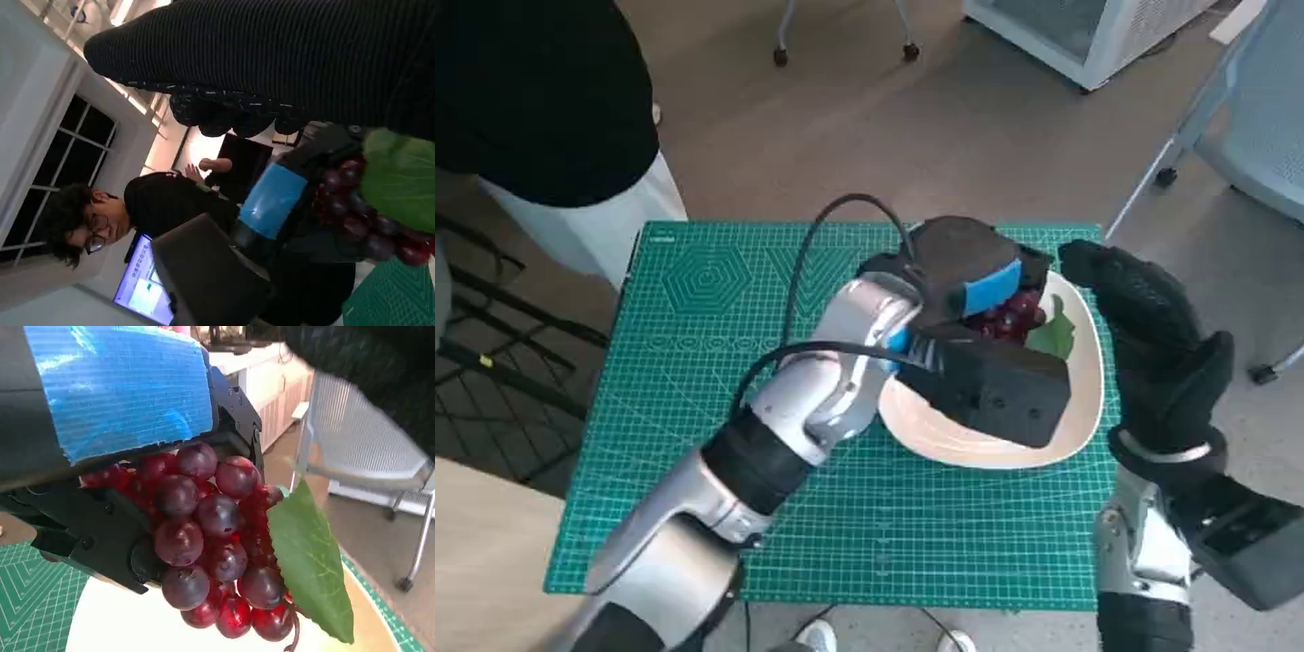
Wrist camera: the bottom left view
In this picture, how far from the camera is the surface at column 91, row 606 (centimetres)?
roughly 21.5 cm
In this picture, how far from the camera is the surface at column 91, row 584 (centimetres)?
roughly 22.5 cm
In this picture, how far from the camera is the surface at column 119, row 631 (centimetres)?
roughly 23.1 cm
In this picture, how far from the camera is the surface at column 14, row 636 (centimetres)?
roughly 27.2 cm
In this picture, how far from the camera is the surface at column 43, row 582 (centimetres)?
roughly 32.8 cm
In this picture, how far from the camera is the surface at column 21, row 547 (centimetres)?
roughly 38.1 cm
